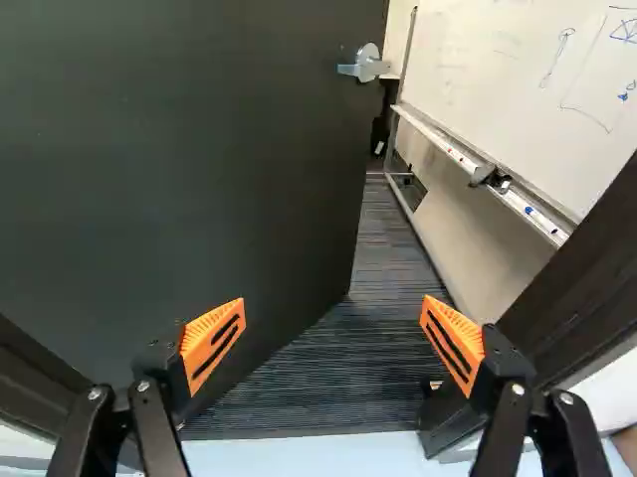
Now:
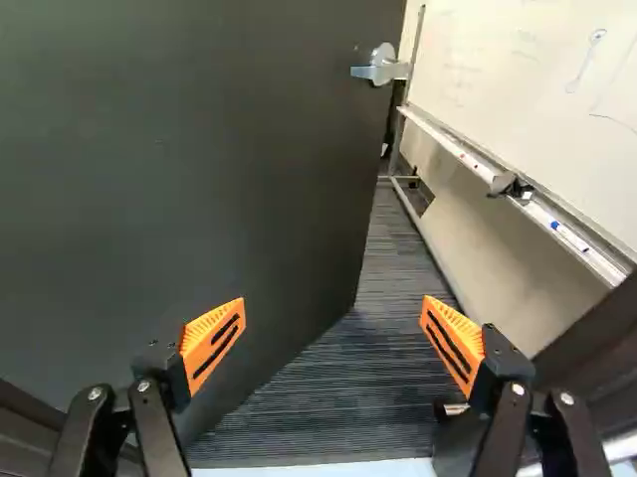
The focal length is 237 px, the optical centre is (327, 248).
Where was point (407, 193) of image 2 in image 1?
[402, 189]
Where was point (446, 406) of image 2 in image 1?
[431, 383]
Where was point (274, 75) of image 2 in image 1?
[268, 71]
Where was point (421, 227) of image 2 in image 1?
[414, 221]
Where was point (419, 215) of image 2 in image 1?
[412, 209]
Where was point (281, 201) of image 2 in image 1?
[275, 186]
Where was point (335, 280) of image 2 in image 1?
[329, 266]
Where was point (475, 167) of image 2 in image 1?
[460, 160]
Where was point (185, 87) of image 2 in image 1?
[191, 81]
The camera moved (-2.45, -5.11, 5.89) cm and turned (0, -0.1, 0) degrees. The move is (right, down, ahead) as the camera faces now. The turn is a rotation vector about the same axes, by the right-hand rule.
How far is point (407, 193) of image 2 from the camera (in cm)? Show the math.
Same point in image 1: (402, 189)
Lens distortion: small
Corrected for the turn = (402, 189) rotated by (0, 0.1, 0) degrees = (402, 189)
Parallax in x = 402 - 407 = -5 px, too small to triangulate
Estimated depth ≈ 217.0 cm
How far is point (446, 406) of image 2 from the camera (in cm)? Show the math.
Same point in image 1: (431, 383)
Lens distortion: small
Corrected for the turn = (431, 383) rotated by (0, 0.1, 0) degrees = (431, 383)
Parallax in y = 383 - 406 = -23 px
Pixels from centre = 383 - 248 = 135 px
Depth = (focal length × move down - pixels from centre × move ahead) / parallax = (237 × (-5.11) - 135 × 5.89) / (-23) = (-1211.07 - 795.15) / (-23) = -2006.22 / (-23) = 87.2 cm
